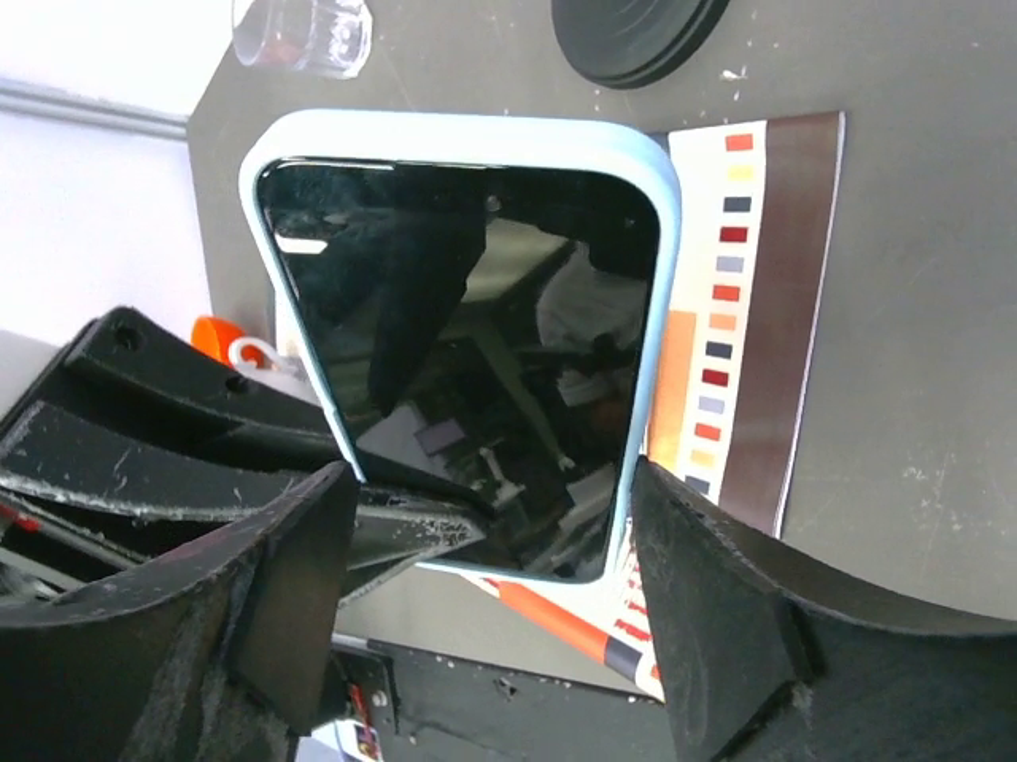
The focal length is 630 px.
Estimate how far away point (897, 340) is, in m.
0.25
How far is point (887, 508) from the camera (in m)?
0.26
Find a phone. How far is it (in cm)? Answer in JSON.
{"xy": [471, 269], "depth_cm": 11.3}
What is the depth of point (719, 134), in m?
0.30
